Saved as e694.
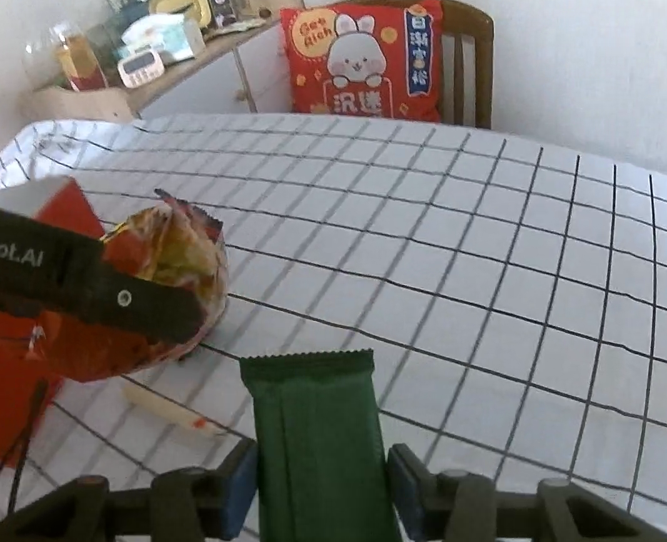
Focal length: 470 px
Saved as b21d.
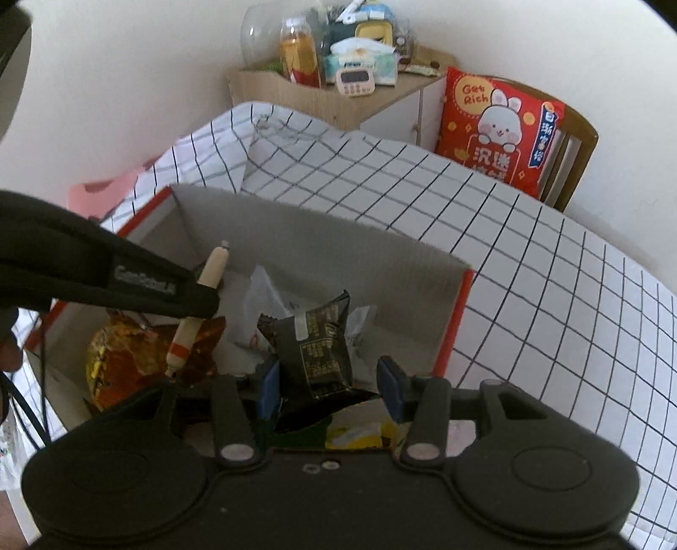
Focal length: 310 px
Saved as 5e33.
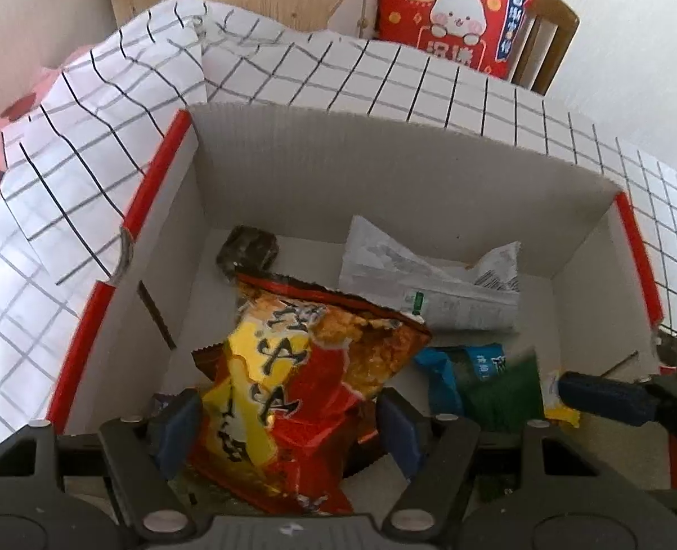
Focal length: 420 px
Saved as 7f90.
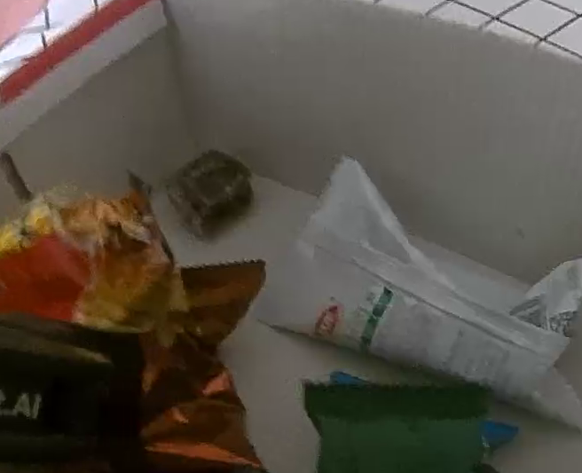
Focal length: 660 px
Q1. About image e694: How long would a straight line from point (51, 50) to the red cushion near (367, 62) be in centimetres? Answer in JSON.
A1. {"estimate_cm": 64.3}

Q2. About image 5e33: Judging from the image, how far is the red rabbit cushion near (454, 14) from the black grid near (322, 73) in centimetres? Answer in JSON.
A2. {"estimate_cm": 57.0}

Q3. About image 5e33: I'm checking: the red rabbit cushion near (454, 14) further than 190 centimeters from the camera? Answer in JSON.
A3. {"estimate": false}

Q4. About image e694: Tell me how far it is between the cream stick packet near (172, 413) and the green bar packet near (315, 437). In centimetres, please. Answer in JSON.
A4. {"estimate_cm": 18.9}

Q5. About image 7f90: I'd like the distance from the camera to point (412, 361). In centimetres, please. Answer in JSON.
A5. {"estimate_cm": 22.6}

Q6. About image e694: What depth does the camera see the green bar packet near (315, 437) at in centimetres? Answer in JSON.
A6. {"estimate_cm": 11.6}

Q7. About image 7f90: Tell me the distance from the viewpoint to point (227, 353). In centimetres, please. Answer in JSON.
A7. {"estimate_cm": 26.0}

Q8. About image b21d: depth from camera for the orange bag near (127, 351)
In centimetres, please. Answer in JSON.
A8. {"estimate_cm": 17.5}

